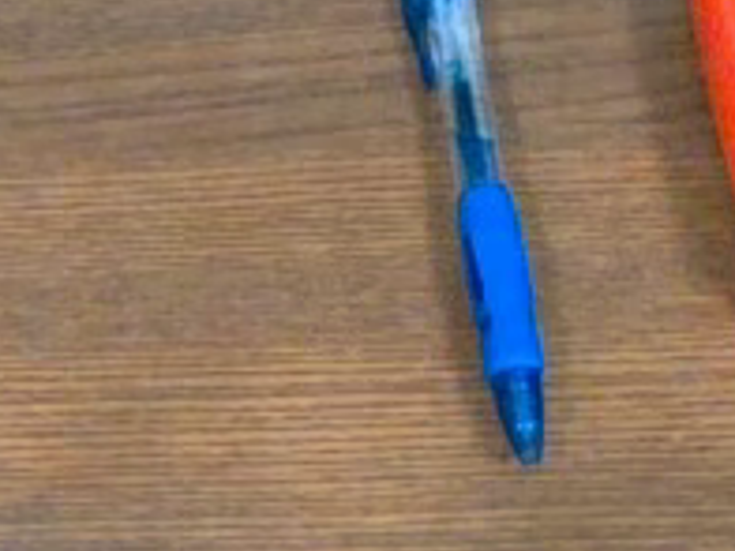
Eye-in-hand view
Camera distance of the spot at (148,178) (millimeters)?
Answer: 258 millimeters
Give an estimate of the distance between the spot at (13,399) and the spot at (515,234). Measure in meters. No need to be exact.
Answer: 0.10 meters
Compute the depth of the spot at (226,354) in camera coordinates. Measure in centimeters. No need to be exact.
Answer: 23 centimeters
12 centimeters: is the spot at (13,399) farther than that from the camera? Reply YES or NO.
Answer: YES
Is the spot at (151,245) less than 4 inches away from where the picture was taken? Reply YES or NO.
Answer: NO
